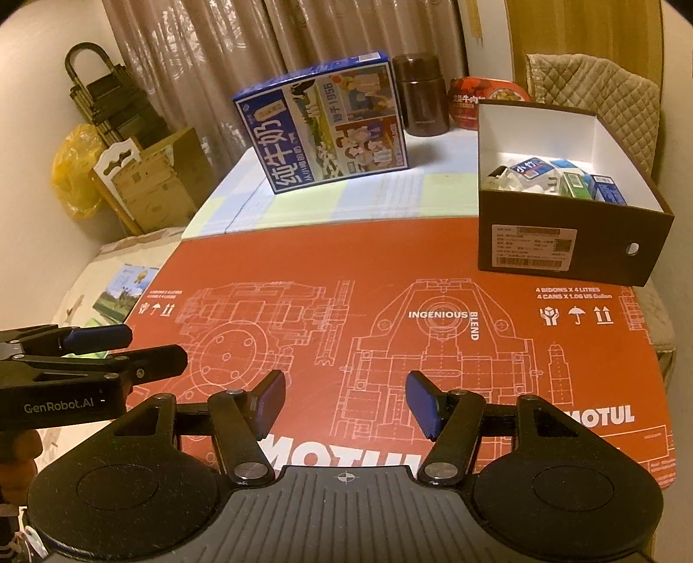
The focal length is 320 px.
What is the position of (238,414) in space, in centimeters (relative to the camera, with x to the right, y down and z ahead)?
(-2.9, 3.1, 8.0)

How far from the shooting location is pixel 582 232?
27.8 cm

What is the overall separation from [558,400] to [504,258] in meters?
0.177

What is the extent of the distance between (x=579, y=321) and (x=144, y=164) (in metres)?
1.510

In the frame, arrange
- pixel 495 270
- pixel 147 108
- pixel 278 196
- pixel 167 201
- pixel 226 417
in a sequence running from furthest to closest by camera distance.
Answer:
1. pixel 147 108
2. pixel 167 201
3. pixel 278 196
4. pixel 495 270
5. pixel 226 417

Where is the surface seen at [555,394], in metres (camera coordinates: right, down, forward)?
(0.203, 0.091, 0.256)

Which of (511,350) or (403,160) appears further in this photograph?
(403,160)

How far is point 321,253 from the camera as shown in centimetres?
47.9

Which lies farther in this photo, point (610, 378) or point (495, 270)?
point (495, 270)

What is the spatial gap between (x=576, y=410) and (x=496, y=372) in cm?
9.5

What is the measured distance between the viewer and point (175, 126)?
1.668 metres

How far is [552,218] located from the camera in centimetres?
28.3

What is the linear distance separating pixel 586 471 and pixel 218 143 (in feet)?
6.992

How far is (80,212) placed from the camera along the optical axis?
121.6 centimetres

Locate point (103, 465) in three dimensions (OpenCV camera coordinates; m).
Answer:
(-0.050, 0.035, 0.047)

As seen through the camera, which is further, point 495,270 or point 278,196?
point 278,196

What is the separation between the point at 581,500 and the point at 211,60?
1.997 meters

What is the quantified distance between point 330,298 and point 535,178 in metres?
0.375

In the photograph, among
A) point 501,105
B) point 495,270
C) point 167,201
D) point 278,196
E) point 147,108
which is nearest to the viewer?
point 495,270

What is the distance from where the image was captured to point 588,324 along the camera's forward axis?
0.948 ft

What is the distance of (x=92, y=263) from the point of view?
54.17 inches

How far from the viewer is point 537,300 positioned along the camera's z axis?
13.00 inches

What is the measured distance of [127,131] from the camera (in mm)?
1421
